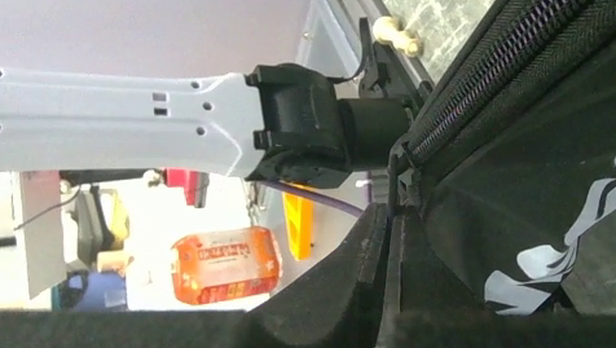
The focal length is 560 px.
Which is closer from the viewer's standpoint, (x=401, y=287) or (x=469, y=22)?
(x=401, y=287)

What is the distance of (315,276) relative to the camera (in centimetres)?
9.7

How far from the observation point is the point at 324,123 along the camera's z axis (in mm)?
420

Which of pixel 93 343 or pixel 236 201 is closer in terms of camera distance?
pixel 93 343

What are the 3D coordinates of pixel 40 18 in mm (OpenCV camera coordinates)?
(-280, -167, 650)

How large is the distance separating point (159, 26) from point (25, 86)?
361 millimetres

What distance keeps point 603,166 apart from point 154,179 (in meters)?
1.383

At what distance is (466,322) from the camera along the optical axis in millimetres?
32

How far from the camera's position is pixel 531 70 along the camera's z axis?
11.8 centimetres

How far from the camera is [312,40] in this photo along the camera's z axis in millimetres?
718

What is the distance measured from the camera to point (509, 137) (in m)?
0.144

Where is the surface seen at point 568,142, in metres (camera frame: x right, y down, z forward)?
(0.075, -0.009, 0.151)

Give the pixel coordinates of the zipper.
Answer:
(555, 5)

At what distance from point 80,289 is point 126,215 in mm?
402

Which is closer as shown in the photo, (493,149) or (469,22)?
(493,149)

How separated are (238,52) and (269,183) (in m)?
0.356

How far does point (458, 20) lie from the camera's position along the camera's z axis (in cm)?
41.7

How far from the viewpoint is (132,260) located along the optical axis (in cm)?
294.0
